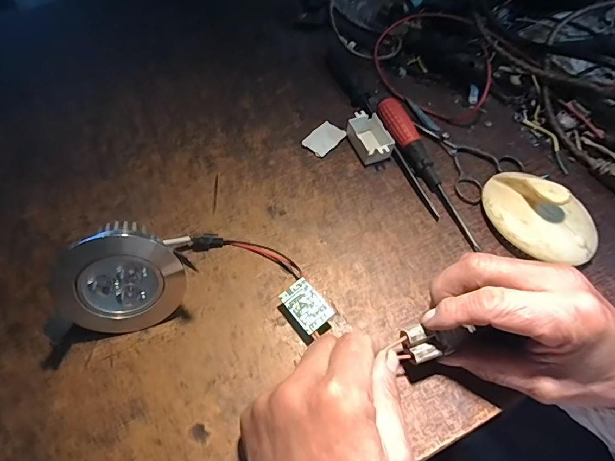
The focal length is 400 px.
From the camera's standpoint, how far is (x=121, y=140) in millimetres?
372

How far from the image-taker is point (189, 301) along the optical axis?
0.987 ft

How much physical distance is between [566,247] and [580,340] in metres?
0.122

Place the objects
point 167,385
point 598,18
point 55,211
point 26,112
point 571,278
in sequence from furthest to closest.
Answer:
1. point 598,18
2. point 26,112
3. point 55,211
4. point 167,385
5. point 571,278

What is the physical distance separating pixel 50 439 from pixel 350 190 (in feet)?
0.926

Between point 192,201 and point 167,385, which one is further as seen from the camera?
point 192,201

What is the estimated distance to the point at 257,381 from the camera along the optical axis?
10.97 inches

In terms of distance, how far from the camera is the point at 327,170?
36.9cm

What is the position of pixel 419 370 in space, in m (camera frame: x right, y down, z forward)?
(0.076, 0.095, 0.287)

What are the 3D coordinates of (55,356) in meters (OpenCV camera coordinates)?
(-0.176, 0.087, 0.276)

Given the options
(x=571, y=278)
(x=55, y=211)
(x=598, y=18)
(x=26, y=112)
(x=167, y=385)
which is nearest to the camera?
(x=571, y=278)

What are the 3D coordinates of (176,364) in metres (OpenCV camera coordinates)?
(-0.092, 0.092, 0.280)

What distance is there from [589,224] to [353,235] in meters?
0.188

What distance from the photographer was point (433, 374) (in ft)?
0.940

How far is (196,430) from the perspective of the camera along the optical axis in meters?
0.262

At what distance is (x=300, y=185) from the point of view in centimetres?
35.8

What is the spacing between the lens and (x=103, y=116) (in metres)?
0.383

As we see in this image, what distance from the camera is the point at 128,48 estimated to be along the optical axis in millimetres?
442

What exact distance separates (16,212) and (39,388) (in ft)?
0.496

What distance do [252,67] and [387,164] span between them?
188 millimetres

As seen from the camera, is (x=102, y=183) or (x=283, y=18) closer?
(x=102, y=183)

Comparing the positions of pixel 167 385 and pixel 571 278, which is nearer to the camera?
pixel 571 278

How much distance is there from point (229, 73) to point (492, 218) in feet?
0.979
